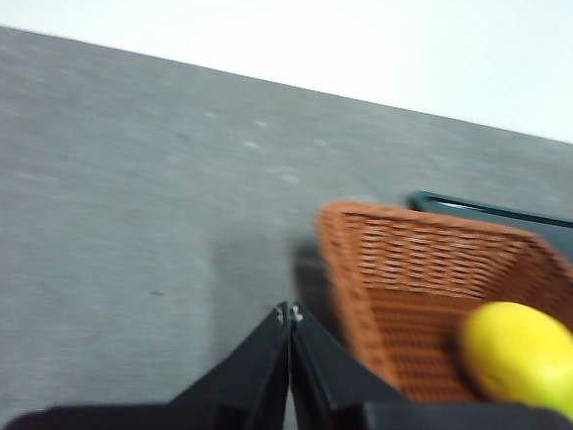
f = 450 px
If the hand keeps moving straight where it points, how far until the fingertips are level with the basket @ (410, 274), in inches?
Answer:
around 7.5 in
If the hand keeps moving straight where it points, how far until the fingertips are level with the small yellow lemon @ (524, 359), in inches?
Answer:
around 3.3 in
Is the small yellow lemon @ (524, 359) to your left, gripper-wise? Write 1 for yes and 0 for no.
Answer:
0
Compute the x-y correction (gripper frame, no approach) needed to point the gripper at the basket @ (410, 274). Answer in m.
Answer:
right: 0.091 m, down: 0.081 m
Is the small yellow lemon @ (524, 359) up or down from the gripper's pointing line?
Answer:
down
